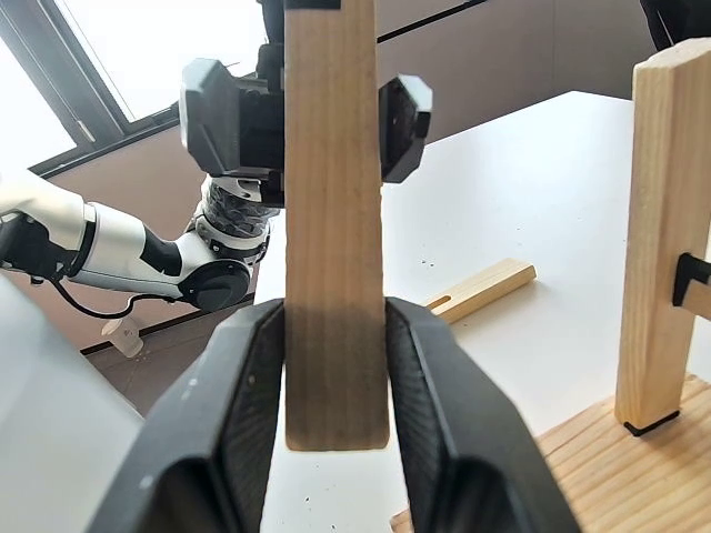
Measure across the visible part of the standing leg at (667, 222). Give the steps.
True size ≈ 20.7 cm
Opposite edges: (656, 425), (677, 44)
Size in pixels = √((677 − 656)² + (425 − 44)²) = 382 px
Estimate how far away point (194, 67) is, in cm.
10.5
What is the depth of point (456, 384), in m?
0.061
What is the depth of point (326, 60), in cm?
10.4
